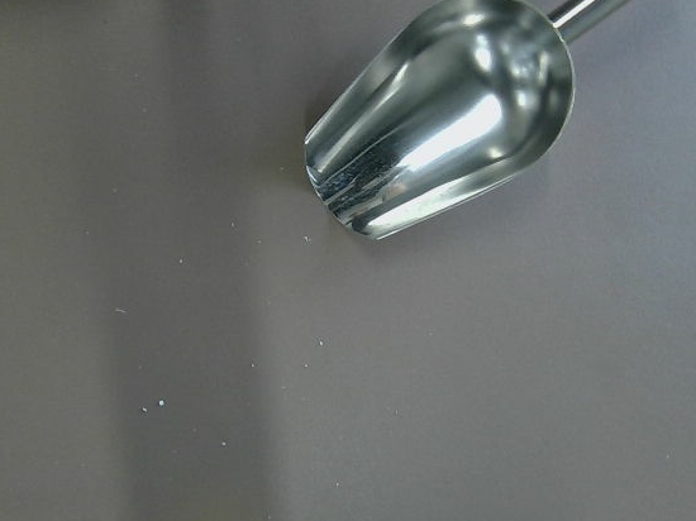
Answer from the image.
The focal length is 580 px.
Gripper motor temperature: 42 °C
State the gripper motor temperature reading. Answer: 42 °C
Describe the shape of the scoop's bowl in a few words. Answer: Elongated, open trough with a rounded back
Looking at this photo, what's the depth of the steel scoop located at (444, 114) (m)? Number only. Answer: 0.311
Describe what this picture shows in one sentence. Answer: A shiny metal scoop lies on a plain grey surface scattered with tiny pale specks.
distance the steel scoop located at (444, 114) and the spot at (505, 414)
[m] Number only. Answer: 0.180
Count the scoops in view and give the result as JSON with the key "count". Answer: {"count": 1}
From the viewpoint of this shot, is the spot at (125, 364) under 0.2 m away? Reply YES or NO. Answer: NO
